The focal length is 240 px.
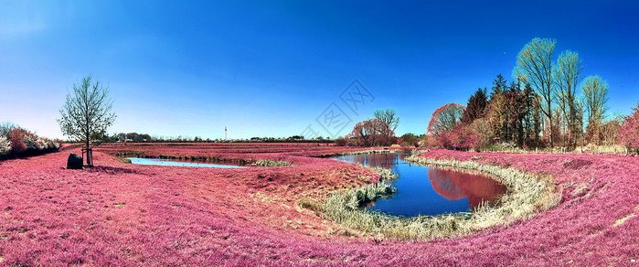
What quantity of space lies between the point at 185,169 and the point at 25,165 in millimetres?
8888

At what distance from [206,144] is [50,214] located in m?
62.9

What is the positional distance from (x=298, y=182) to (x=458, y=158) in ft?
80.0

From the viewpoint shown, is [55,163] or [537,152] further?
[537,152]

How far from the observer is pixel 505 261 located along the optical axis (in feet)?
14.2

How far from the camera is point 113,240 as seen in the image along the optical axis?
190 inches

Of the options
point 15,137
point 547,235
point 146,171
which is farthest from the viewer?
point 15,137

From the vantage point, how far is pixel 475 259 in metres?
4.45

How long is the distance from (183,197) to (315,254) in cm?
681

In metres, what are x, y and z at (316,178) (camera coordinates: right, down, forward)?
(-0.20, 3.15, 16.57)

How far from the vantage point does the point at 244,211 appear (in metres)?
9.59

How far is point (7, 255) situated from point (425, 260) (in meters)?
6.97

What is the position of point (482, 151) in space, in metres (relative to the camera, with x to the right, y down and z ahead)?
(23.84, 2.65, 34.90)

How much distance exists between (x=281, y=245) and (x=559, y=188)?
13.8 metres

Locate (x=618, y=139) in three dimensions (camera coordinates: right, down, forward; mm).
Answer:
(20971, 432, 16616)

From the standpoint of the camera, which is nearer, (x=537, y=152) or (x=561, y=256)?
(x=561, y=256)

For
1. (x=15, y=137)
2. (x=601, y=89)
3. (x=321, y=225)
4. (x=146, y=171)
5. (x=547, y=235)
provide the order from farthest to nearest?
(x=601, y=89)
(x=15, y=137)
(x=146, y=171)
(x=321, y=225)
(x=547, y=235)

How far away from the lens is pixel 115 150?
168 ft

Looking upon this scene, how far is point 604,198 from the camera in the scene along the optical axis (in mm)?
7444

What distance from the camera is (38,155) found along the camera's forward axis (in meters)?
24.6

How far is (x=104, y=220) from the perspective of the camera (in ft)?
18.6

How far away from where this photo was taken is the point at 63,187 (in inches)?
336
